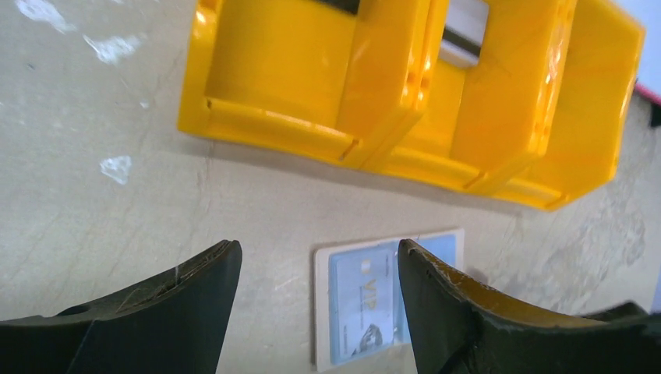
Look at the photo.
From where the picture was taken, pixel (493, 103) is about 27.8 centimeters away.
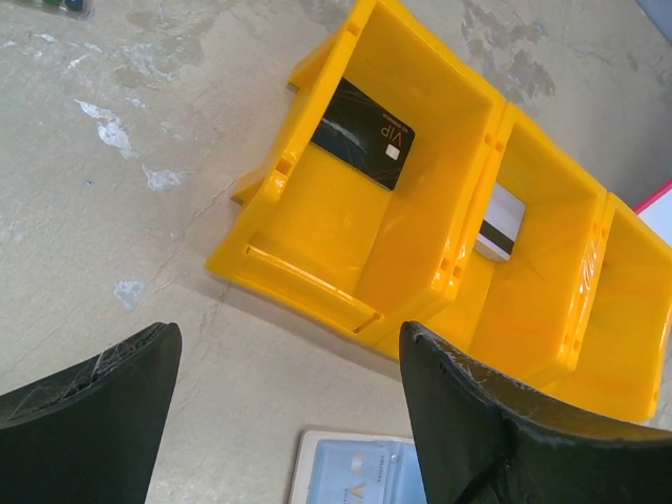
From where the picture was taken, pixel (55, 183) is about 23.5 centimeters away.
